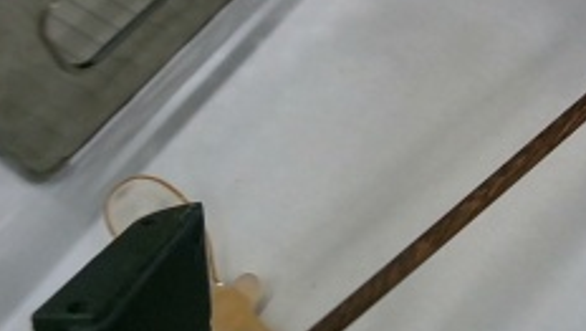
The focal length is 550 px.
How far into the scene is point [167, 104], counting from the camera (cm)?

22.9

Which is closer to where the photo was taken from, point [342, 6] or point [491, 281]?

point [491, 281]

Need depth of point [395, 77] from the camera. Give it in cm.

22.9

Estimate the real-world distance between point [99, 145] and point [491, 281]. Give it in cm.

15.6

Tell me how far into the scene point [99, 145] sits, measured from the camera. Give it in cm.

22.3

